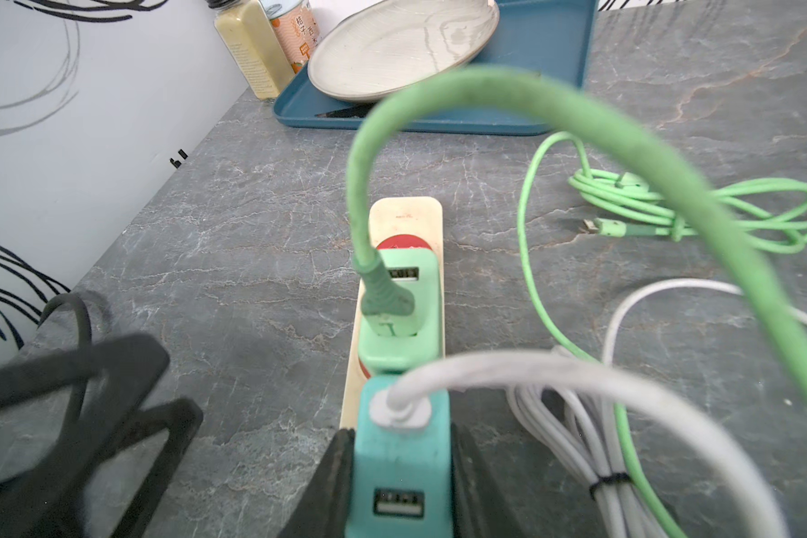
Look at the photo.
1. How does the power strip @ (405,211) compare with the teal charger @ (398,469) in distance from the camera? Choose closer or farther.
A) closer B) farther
B
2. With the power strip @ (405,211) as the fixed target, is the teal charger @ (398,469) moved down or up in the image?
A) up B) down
A
